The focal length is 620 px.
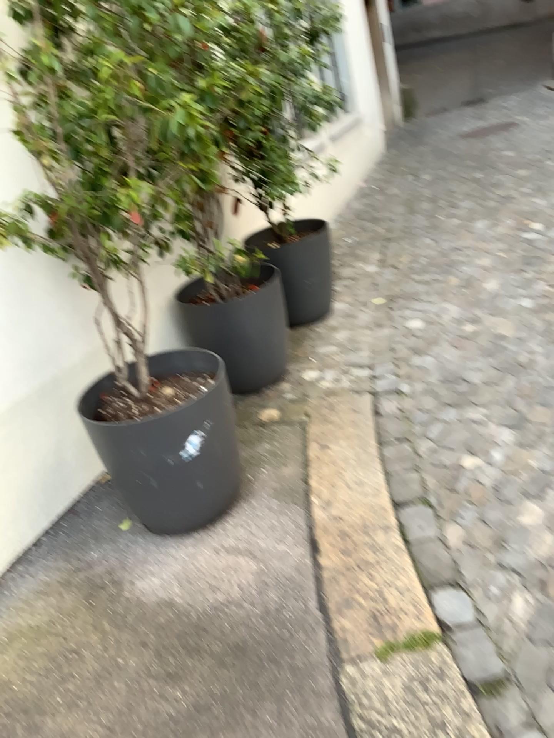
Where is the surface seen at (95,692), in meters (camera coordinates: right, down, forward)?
(-0.51, 0.91, 1.73)

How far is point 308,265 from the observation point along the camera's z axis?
11.9 feet

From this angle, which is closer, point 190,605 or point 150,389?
point 190,605

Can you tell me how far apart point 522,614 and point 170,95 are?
1.79m

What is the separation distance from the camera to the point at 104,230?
212 cm

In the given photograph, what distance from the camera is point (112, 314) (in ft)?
7.30

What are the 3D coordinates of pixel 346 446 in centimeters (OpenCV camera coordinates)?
(28, 33, 255)

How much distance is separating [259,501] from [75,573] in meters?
0.71

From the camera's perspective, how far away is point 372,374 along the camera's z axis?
10.0 ft

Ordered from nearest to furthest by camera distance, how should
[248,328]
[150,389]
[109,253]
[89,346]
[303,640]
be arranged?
1. [303,640]
2. [109,253]
3. [150,389]
4. [89,346]
5. [248,328]

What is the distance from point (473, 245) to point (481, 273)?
0.61 m

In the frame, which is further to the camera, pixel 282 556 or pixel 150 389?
pixel 150 389

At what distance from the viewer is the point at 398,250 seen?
4.71 meters

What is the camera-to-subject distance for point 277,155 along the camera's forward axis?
2771 millimetres

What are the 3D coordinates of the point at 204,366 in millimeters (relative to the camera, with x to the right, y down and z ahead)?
(-279, -3, 2350)

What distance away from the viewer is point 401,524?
2.08 metres

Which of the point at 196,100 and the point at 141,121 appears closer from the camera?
the point at 141,121

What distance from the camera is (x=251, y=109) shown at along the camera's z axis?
245cm

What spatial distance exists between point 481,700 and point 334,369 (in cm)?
187

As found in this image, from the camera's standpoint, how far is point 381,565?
1.93 m

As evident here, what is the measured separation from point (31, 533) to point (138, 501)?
0.54 metres

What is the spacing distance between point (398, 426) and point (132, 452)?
1.14m

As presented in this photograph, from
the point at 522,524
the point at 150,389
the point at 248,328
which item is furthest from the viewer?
the point at 248,328
